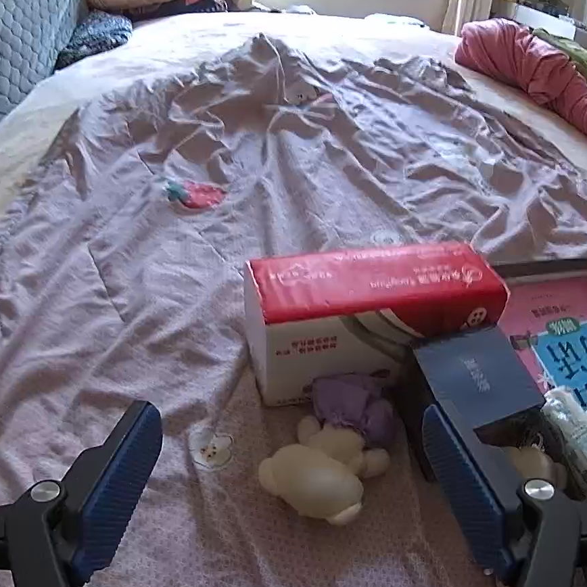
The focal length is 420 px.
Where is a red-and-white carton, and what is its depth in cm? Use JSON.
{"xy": [339, 312], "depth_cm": 24.4}
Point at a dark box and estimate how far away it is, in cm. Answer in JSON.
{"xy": [474, 372], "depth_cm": 24.3}
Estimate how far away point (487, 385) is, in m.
0.235
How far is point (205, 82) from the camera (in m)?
0.586
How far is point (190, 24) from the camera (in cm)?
121.5
